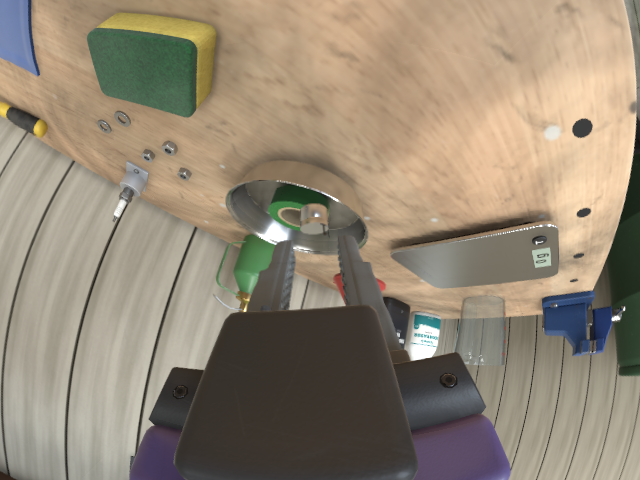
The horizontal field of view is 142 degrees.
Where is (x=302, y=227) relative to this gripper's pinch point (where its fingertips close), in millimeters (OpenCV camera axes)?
(-9, -14, -3)

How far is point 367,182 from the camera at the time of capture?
0.24 metres

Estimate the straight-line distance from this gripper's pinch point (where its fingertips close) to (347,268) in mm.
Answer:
46

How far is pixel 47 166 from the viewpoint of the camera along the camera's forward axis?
0.28m

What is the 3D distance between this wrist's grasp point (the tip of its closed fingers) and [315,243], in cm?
15.7

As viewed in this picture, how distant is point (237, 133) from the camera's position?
0.21 meters

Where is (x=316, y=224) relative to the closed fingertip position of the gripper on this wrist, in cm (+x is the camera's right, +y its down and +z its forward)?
(0.0, -1.6, -0.6)

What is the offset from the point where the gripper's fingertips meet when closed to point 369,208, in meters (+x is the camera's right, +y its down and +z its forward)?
(0.057, -0.041, 0.109)

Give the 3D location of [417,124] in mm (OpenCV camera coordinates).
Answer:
(68, -81, 161)

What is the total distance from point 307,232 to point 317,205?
20 mm

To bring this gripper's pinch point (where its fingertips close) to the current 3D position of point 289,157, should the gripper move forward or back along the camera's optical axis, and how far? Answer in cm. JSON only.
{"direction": "forward", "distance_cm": 6.1}

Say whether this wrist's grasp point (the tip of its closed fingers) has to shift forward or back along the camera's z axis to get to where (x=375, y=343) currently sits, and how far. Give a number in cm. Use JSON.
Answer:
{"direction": "back", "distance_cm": 12.9}

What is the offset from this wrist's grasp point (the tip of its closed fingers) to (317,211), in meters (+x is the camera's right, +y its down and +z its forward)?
(0.001, -0.024, -0.005)

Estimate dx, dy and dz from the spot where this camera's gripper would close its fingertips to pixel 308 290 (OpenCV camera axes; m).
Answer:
(-0.026, 0.119, 0.464)

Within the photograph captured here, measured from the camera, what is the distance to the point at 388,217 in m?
0.28

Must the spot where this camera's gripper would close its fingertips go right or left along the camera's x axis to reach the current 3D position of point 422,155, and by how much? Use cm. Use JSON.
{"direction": "right", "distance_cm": 8.4}

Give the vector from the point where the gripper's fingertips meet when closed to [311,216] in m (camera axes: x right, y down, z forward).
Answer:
(-0.003, -0.021, -0.006)

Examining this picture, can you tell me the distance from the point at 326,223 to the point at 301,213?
18mm

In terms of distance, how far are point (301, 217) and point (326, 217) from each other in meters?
0.02

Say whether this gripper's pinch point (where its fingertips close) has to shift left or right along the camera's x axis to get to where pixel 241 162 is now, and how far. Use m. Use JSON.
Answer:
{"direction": "left", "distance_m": 0.078}
